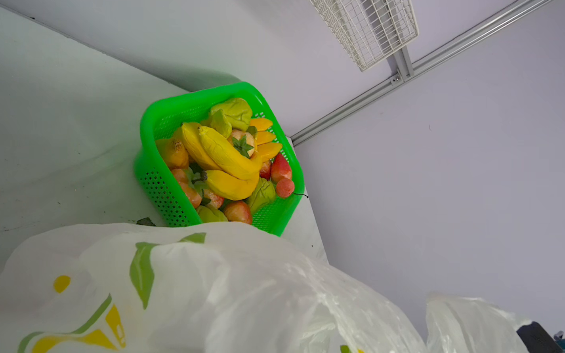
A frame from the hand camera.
Is the point at (41, 186) or the green basket @ (153, 186) the nearer one? Tell me briefly. -> The point at (41, 186) is in front.
At what distance from the camera does the point at (303, 208) appear? Report lengths in inches. Tell me briefly. -> I'd estimate 32.3in.
Find the depth of the point at (469, 134). Report lengths in inches. Tell me briefly. -> Maybe 29.2in.
